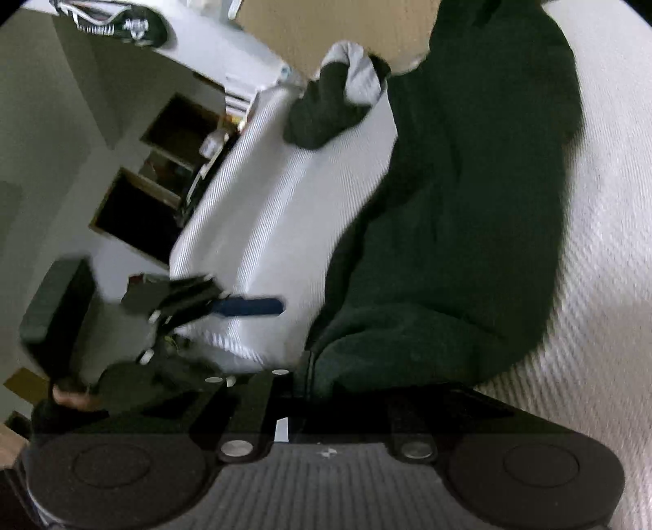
How much distance separates the camera from the surface at <129, 479>? Answer: Roughly 3.9 cm.
From the camera's point of view, which is nearer: the surface at <567, 376> or the surface at <277, 480>? Answer: It's the surface at <277, 480>.
How far is the surface at <166, 440> from me, looking through this camera? Answer: Depth: 5.3 cm.
